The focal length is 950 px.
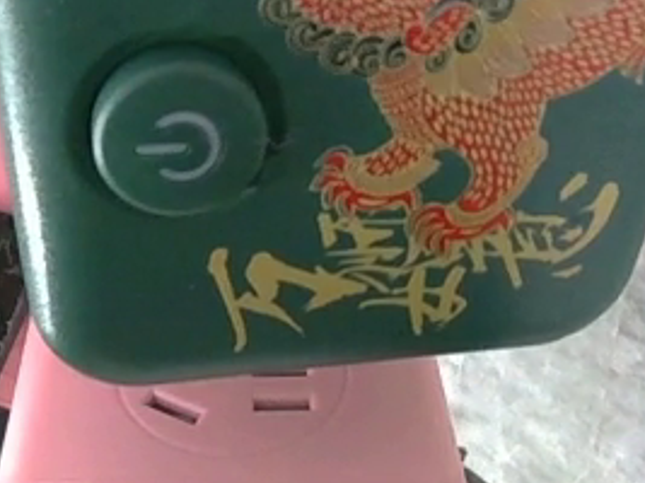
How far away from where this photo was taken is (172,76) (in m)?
0.065

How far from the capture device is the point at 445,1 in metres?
0.068

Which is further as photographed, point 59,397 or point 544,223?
point 59,397

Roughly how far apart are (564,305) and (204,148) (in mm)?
37

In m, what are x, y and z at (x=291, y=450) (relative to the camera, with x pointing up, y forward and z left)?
(-0.026, 0.115, 0.004)

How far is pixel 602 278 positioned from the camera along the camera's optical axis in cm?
8.6

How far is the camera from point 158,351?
0.084m

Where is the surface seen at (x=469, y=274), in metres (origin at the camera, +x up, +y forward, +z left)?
(-0.003, 0.083, -0.013)

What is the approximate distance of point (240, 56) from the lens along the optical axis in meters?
0.068

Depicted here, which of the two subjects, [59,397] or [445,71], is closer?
[445,71]

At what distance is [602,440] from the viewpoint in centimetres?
26.5

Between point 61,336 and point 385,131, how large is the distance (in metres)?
0.034

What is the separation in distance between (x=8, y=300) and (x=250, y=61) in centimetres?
8.6

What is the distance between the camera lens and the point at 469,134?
74 mm

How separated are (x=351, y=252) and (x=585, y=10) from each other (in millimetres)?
25

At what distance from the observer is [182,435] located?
0.116 m

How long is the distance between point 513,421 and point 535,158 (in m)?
0.236

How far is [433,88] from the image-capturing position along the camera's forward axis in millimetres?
72

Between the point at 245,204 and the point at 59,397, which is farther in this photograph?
the point at 59,397

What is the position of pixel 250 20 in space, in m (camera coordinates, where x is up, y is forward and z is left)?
(0.015, 0.066, 0.005)
